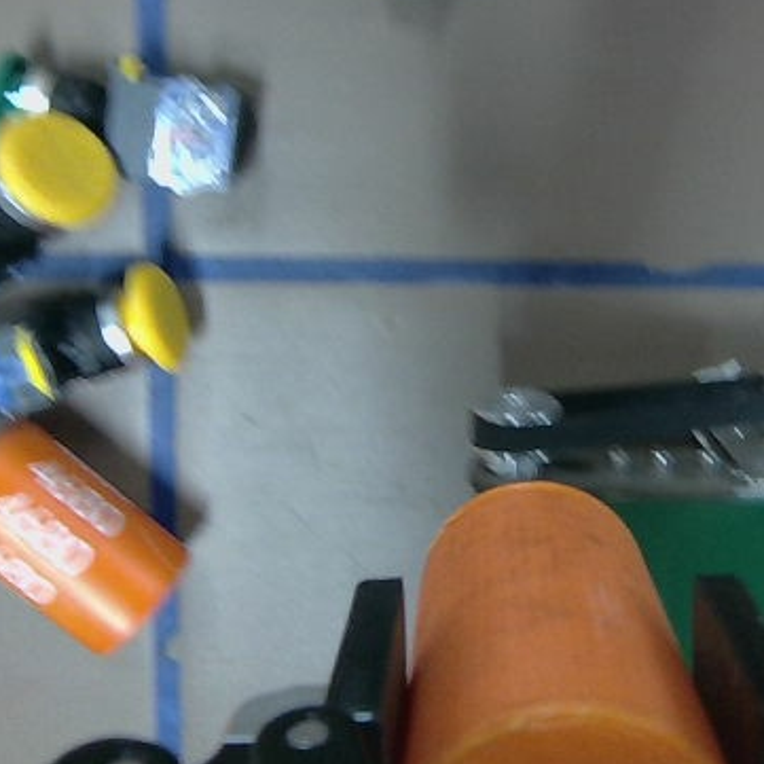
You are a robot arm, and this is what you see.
**Question:** Turned upside down by a half turn, would the image show the yellow button at pixel (47,159) in its left half?
**Answer:** no

**Question:** If this photo were placed immediately to the left of another photo, would the yellow button at pixel (47,159) be closer to the join than to this photo's outer edge?
**Answer:** no

